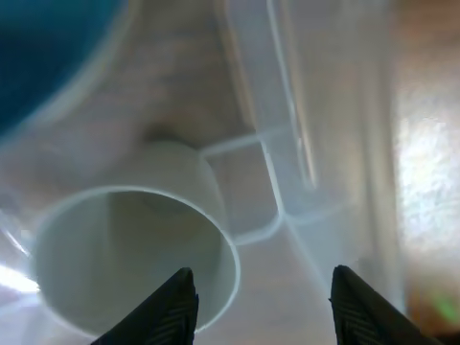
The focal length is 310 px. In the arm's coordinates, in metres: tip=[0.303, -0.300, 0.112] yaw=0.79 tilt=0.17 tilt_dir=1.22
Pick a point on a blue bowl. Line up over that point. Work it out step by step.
Blue bowl: at (29, 38)
Going straight down, the gripper lands at: (238, 155)
Gap right in the picture ~ -0.096 m
Gap up in the picture ~ 0.070 m
Picture right, in the arm's axes = (cos(yaw), sin(yaw)) = (cos(0.79), sin(0.79)) = (0.704, 0.710)
Picture up, in the arm's axes = (-sin(yaw), cos(yaw)) = (-0.710, 0.704)
Move = gap right * picture right + gap up * picture up = -0.096 * (0.704, 0.710) + 0.070 * (-0.710, 0.704) = (-0.117, -0.019) m
Goal = tip + move = (0.303, -0.300) + (-0.117, -0.019) = (0.186, -0.319) m
Distance to move = sqrt((-0.117)**2 + (-0.019)**2) = 0.119 m
Lined up already (within 0.02 m)? 0.119 >= 0.02, so no
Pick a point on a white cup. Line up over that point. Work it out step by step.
White cup: at (142, 206)
Going straight down, the gripper lands at: (238, 155)
Gap right in the picture ~ -0.062 m
Gap up in the picture ~ -0.027 m
Picture right, in the arm's axes = (cos(yaw), sin(yaw)) = (cos(0.79), sin(0.79)) = (0.704, 0.710)
Picture up, in the arm's axes = (-sin(yaw), cos(yaw)) = (-0.710, 0.704)
Move = gap right * picture right + gap up * picture up = -0.062 * (0.704, 0.710) + (-0.027) * (-0.710, 0.704) = (-0.024, -0.063) m
Goal = tip + move = (0.303, -0.300) + (-0.024, -0.063) = (0.279, -0.363) m
Distance to move = sqrt((-0.024)**2 + (-0.063)**2) = 0.067 m
Lined up already (within 0.02 m)? 0.067 >= 0.02, so no
